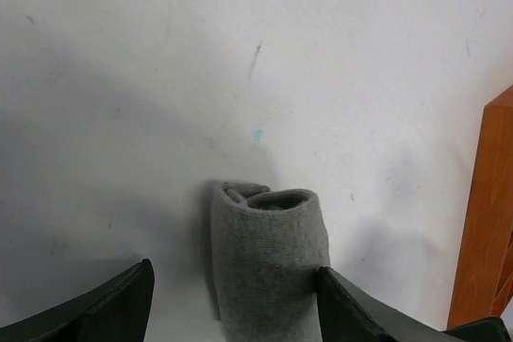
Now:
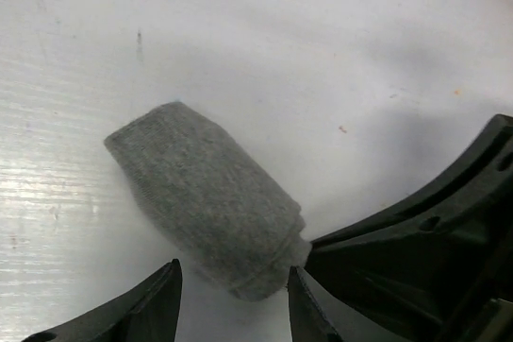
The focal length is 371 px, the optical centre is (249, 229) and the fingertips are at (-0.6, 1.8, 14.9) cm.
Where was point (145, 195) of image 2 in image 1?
[233, 264]
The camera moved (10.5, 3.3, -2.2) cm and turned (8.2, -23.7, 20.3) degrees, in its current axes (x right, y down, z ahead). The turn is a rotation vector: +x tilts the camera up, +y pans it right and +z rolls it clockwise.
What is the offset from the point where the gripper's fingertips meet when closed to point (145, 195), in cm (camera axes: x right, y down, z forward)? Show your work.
Match in image 1: (233, 264)
Lens distortion: small
Without the rotation = (233, 264) rotated by (-8.2, 23.7, -20.3) degrees = (417, 298)
Parallax in x = 417 - 145 = 272 px
Pixels from centre = 417 - 249 = 168 px
Depth = (focal length · move right - pixels from centre · move ahead) / parallax = (371 · 10.5 - 168 · (-2.2)) / 272 = (3895.5 - (-369.6)) / 272 = 4265.1 / 272 = 15.7 cm
Right of the camera = (x - centre x) · depth / focal length = (145 - 249) · 15.7 / 371 = -4.4 cm
Down from the camera = (y - centre y) · depth / focal length = (195 - 229) · 15.7 / 371 = -1.4 cm
Offset = (right, down, depth) - fingertips = (-4.4, -1.4, 15.7) - (-0.6, 1.8, 14.9) = (-3.8, -3.2, 0.8) cm
Between the fingers? no
